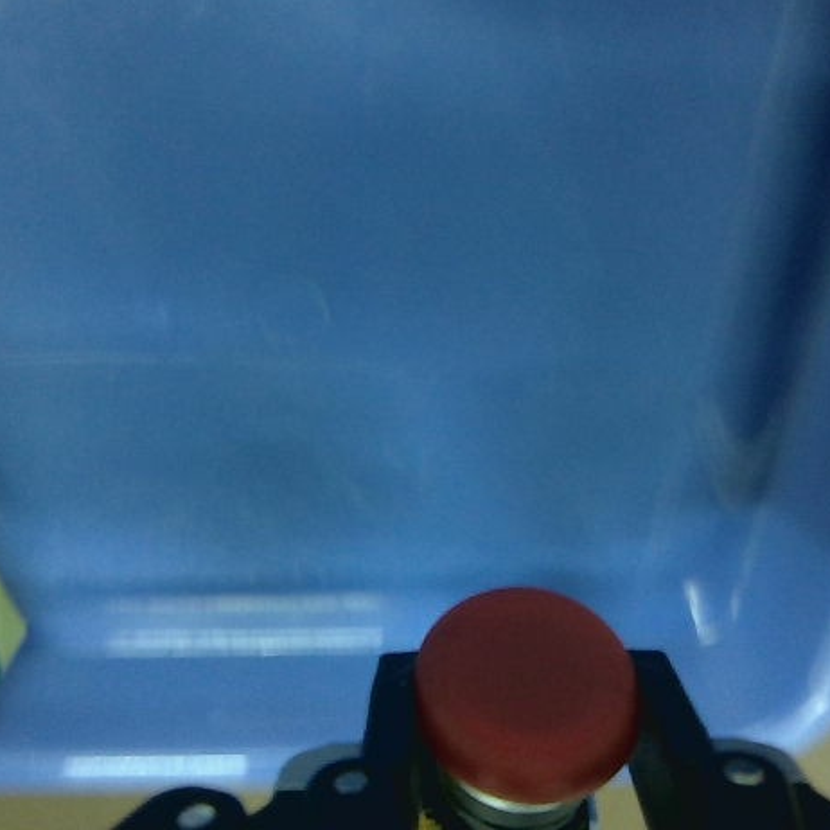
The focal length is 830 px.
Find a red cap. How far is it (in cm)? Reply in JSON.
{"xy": [525, 678], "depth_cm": 13.6}
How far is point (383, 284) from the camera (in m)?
0.174
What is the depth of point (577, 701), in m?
0.133
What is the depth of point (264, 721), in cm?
22.6
